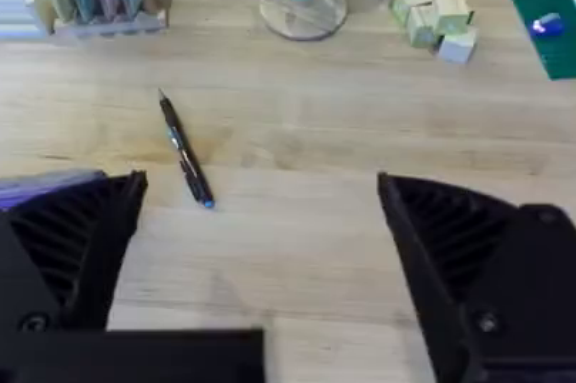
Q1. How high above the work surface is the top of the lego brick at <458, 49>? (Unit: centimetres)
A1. 2.9

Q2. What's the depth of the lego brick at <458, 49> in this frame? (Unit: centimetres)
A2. 54.7

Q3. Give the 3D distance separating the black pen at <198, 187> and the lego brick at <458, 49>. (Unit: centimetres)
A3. 30.6

